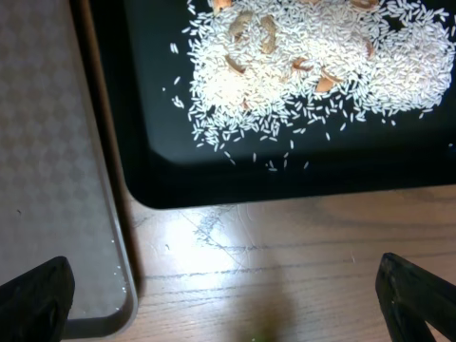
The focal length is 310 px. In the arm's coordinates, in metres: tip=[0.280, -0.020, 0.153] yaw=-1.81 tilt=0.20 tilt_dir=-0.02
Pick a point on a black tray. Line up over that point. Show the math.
Black tray: pixel (454, 147)
Where the gripper would land: (228, 165)
Gap right in the image ≈ 0.178 m
Gap up in the image ≈ 0.018 m
Image right, in the arm's axes = (cos(yaw), sin(yaw)) = (cos(-1.81), sin(-1.81)) = (-0.237, -0.972)
Image up, in the arm's axes = (-sin(yaw), cos(yaw)) = (0.972, -0.237)
Move = gap right × image right + gap up × image up = 0.178 × (-0.237, -0.972) + 0.018 × (0.972, -0.237) = (-0.025, -0.177) m
Goal = tip + move = (0.280, -0.020) + (-0.025, -0.177) = (0.255, -0.197) m
Length of the move = √((-0.025)² + (-0.177)²) = 0.179 m
Already lined up (within 0.02 m)? 0.179 ≥ 0.02, so no
